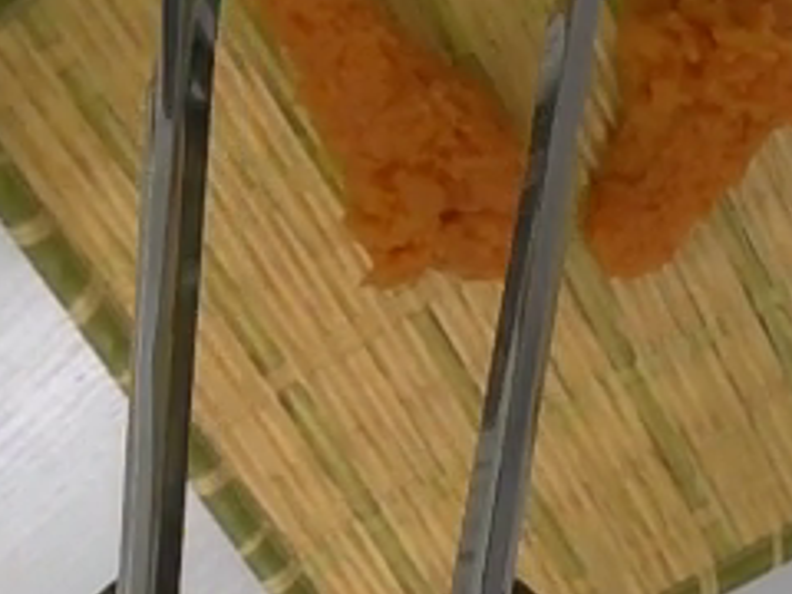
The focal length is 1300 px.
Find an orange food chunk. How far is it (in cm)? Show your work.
Location: (717, 67)
Opposite edges: (618, 32), (745, 166)
Apparent size = √((745 - 618)² + (166 - 32)²) = 185 px
Physical size ≈ 3.5 cm
Distance = focal length × physical size / apparent size = 1300 × 3.5 / 185 = 24.6 cm
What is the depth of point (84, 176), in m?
0.261
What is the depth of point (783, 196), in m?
0.281
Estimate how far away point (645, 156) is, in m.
0.258
